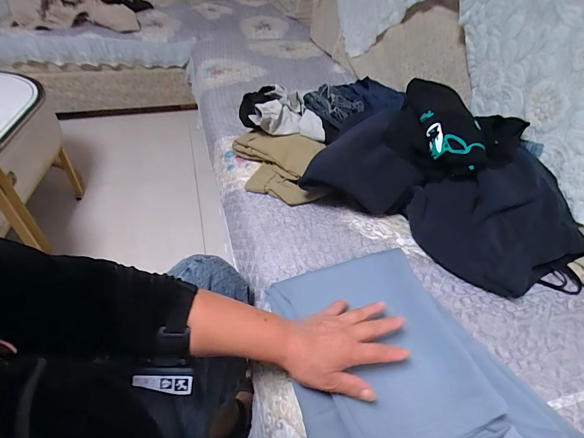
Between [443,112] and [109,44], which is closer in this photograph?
[443,112]

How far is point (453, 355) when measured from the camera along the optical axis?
0.457m

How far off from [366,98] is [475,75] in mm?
250

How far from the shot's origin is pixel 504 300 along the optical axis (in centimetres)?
55.4

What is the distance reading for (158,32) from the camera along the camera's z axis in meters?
1.523

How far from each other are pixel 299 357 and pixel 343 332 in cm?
7.3

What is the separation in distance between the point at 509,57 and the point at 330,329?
680 mm

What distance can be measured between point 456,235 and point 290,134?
42.0 centimetres

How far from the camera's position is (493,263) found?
54.2 cm

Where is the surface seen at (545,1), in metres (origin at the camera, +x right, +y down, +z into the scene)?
(0.457, -0.391, 0.615)

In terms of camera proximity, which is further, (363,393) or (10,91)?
(10,91)

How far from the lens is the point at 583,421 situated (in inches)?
16.68

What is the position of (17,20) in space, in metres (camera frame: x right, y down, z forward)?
(-1.147, -0.828, 1.428)

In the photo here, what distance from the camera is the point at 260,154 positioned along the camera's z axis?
0.787 meters

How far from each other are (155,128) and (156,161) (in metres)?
0.236

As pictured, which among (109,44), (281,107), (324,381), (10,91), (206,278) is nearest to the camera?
(324,381)

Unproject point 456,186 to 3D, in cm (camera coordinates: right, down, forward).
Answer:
(30.7, -6.0, 64.0)

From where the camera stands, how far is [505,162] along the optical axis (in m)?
0.632

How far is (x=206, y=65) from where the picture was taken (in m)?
1.274

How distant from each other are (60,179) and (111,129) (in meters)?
0.389

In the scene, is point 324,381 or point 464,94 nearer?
point 324,381

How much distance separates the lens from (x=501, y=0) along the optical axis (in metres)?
0.717

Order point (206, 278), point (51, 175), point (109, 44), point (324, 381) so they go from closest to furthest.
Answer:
1. point (324, 381)
2. point (206, 278)
3. point (51, 175)
4. point (109, 44)
